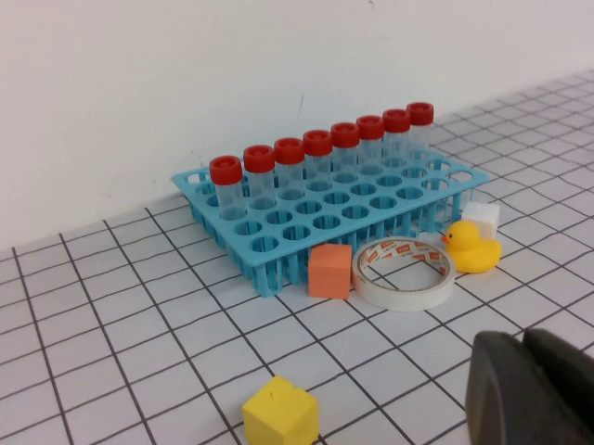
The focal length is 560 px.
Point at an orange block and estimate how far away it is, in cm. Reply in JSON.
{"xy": [329, 269], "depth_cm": 49.0}
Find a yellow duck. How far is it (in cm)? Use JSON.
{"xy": [475, 255], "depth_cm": 52.4}
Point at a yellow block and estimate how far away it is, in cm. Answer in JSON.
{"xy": [281, 413], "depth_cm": 35.0}
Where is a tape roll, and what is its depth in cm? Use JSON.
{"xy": [380, 296], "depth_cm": 48.9}
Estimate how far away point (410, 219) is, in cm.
58.9
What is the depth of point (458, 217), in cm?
60.4
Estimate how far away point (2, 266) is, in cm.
57.1
